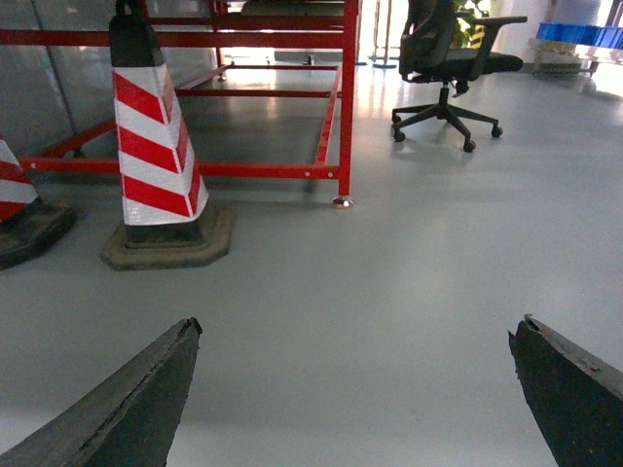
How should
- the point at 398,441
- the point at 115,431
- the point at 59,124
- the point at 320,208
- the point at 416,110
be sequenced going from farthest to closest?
the point at 416,110 > the point at 59,124 > the point at 320,208 > the point at 398,441 > the point at 115,431

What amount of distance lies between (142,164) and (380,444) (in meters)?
0.901

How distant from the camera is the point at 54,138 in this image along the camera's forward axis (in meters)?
1.778

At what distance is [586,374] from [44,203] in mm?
1576

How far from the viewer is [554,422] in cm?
8.4

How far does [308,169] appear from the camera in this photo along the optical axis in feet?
4.589

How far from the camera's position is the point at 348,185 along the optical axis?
4.670 ft

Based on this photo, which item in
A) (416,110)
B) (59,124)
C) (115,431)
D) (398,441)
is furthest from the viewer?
(416,110)

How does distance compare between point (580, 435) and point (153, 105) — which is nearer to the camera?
point (580, 435)

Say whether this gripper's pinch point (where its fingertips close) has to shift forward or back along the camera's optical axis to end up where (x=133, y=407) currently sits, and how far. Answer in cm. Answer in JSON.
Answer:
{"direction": "back", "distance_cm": 2.6}

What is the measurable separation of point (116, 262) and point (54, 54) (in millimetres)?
1275

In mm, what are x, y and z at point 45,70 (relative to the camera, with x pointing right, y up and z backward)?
(-1193, 755, -1714)

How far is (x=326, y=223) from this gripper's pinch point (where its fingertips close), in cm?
125.7

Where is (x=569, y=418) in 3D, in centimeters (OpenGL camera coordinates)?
(5.1, -3.6, -7.9)

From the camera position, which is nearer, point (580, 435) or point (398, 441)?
point (580, 435)

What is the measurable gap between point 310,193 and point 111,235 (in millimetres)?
727

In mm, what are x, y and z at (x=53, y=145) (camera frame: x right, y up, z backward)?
(-1198, 439, -1770)

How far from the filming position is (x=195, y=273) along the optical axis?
43.48 inches

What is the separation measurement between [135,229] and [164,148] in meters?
0.258

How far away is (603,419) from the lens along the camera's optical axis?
0.071 metres

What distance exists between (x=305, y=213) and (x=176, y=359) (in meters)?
1.330

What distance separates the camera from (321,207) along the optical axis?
1454 mm

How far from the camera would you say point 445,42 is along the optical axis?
1857 millimetres

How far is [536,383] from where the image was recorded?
89 millimetres

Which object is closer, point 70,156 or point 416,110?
point 70,156

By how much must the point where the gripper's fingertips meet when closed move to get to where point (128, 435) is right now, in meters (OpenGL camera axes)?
(-0.045, -0.014, 0.027)

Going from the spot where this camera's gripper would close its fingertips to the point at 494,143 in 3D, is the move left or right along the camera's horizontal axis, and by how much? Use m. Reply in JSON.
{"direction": "right", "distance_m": 0.969}
